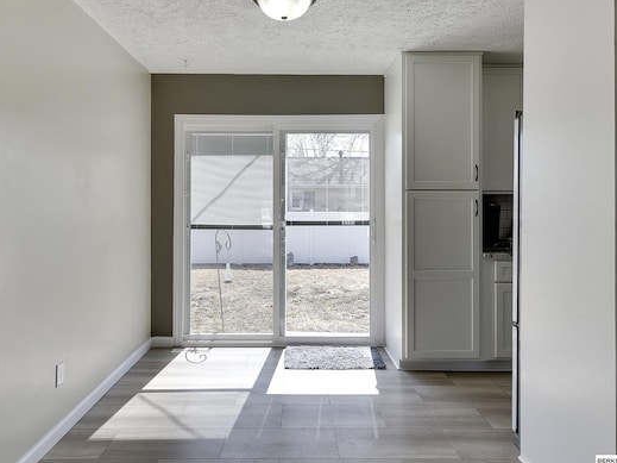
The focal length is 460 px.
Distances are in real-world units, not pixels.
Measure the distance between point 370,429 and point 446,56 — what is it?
2.80 m

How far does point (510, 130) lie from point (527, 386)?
2.26 metres

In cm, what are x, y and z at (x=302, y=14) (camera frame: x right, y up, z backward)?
(-4, 133, -283)

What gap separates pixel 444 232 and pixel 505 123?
1068mm

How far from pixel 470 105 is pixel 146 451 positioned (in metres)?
3.28

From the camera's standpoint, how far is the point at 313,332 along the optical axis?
14.5 feet

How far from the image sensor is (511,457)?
2.45m

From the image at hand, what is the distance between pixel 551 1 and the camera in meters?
2.11

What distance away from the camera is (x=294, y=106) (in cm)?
429

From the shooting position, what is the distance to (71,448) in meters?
2.48

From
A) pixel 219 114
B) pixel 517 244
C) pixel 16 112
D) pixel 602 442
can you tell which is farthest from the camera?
pixel 219 114

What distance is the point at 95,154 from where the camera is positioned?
10.00 feet

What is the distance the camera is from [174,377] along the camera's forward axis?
3.54m

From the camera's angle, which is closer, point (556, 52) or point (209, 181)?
point (556, 52)

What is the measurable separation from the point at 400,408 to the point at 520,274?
1.18m

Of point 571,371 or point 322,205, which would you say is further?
point 322,205

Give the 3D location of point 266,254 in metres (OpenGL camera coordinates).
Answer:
(-0.40, -0.22, -4.44)

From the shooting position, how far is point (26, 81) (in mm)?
2230

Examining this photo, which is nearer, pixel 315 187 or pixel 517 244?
pixel 517 244

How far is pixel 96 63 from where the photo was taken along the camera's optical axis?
3.05m

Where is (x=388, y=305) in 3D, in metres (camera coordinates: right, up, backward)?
(0.72, -0.67, -4.24)

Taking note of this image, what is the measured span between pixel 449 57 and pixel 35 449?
12.3ft

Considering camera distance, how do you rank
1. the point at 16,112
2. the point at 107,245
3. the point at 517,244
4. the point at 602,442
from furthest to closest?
the point at 107,245 → the point at 517,244 → the point at 16,112 → the point at 602,442
